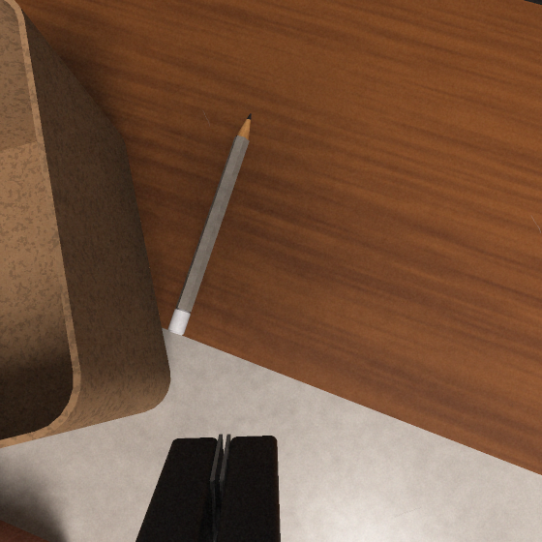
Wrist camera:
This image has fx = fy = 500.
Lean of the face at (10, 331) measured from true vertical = 90 deg
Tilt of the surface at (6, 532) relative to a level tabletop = 90 deg
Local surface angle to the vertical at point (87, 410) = 0 deg
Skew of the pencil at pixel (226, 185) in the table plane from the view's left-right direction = 73 deg
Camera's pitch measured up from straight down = 12 deg
